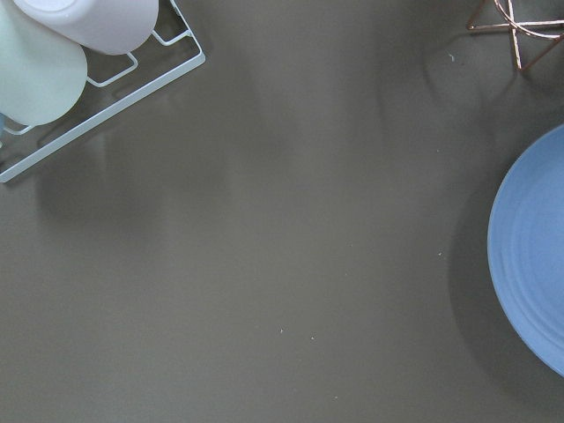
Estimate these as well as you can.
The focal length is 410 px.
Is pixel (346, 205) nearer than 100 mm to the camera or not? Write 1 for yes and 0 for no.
0
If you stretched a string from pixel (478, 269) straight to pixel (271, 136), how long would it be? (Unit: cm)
My estimate is 21.4 cm.
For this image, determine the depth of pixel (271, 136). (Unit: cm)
Depth: 37.3 cm.
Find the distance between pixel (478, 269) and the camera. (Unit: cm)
About 34.9 cm from the camera.
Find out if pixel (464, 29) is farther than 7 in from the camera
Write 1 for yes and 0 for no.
1
